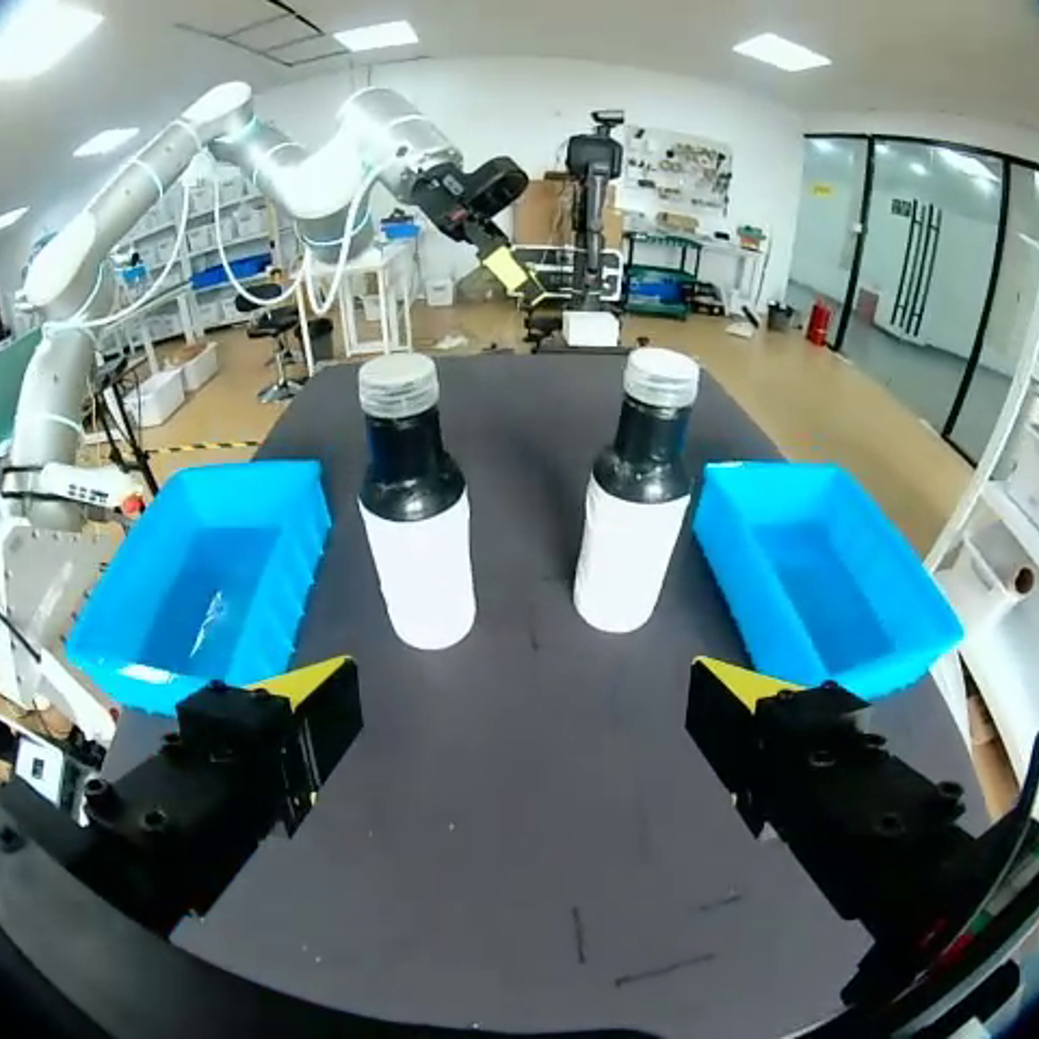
Operator: With a horizontal ruler's zero at the left edge of the photo, which has the larger reading, the grey cap at (399, 384) or the bottle at (639, 485)? Return JSON.
Robot: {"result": "the bottle"}
Operator: After turning the image 90 degrees clockwise, is the grey cap at (399, 384) below or above the bottle at (639, 485)? Return JSON.
Robot: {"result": "above"}
